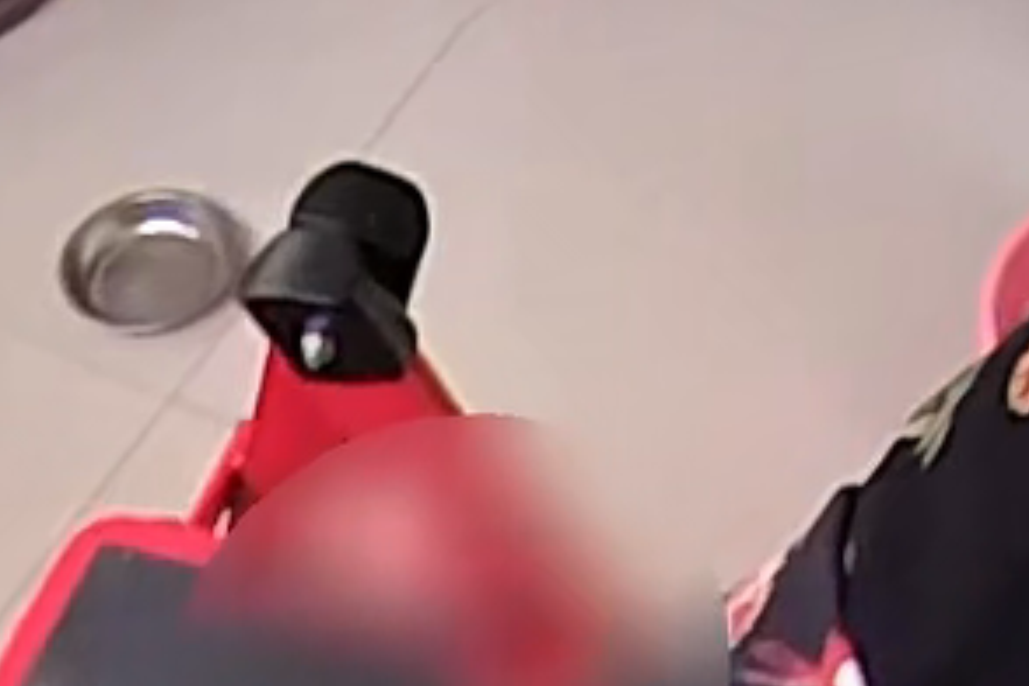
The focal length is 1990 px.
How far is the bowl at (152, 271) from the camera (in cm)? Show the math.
Edges: (58, 258), (248, 258)
Physical span ≈ 16.1 cm
Apparent span = 248 - 58 = 190 px
Distance from the camera = focal length × physical span / apparent span = 1990 × 16.1 / 190 = 168.6 cm
